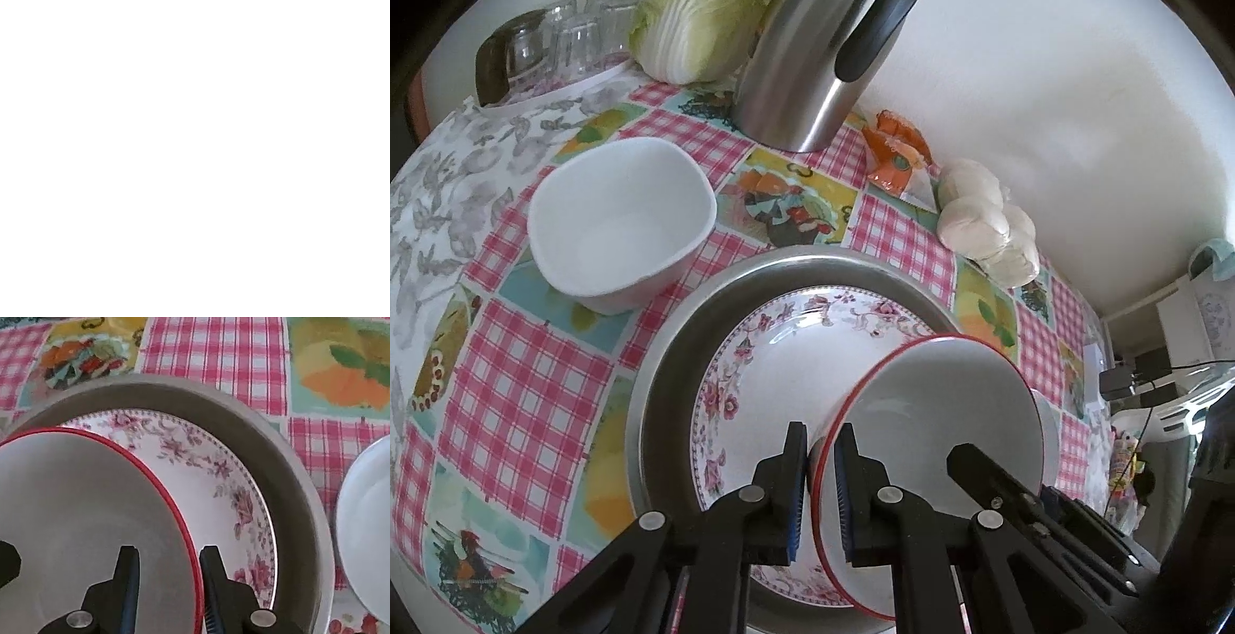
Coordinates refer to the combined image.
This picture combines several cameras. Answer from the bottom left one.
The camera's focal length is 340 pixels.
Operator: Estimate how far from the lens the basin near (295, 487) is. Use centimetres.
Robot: 16.4 centimetres
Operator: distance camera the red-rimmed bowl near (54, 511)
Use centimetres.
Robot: 14.6 centimetres
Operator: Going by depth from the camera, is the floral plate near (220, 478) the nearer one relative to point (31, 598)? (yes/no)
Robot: no
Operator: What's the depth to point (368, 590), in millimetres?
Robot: 163 millimetres
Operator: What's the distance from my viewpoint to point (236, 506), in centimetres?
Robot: 18.1 centimetres
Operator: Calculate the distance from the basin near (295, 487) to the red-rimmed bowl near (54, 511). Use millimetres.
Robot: 118 millimetres
